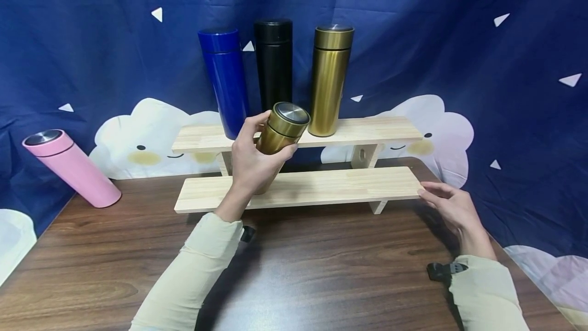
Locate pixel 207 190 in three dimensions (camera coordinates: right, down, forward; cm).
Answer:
(-19.1, 6.6, 51.9)

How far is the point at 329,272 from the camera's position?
434mm

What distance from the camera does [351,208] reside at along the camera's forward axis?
1.802 ft

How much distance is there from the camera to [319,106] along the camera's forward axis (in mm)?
452

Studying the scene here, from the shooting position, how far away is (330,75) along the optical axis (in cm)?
40.4

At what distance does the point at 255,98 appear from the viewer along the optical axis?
53.2cm

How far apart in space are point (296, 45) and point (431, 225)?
535 millimetres

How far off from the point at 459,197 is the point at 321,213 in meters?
0.283

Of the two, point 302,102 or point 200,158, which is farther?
point 200,158

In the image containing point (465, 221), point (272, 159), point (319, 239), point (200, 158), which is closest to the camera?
point (272, 159)

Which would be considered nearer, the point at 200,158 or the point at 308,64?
the point at 308,64

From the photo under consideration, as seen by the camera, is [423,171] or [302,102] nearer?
[302,102]

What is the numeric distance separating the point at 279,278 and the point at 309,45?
51.2 centimetres

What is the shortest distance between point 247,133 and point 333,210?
0.332 m

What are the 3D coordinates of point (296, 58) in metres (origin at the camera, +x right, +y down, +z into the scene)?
(0.016, -0.244, 0.451)

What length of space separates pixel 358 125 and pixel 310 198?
228 mm

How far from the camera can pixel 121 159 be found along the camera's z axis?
0.593 m

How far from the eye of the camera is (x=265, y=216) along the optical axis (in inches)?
20.87

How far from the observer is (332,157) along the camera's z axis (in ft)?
2.219

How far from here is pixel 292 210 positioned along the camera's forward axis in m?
0.539

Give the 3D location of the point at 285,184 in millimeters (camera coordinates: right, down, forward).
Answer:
(-8, 49, 508)

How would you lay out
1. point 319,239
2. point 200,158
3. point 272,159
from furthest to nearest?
point 200,158
point 319,239
point 272,159

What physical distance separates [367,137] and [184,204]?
438mm
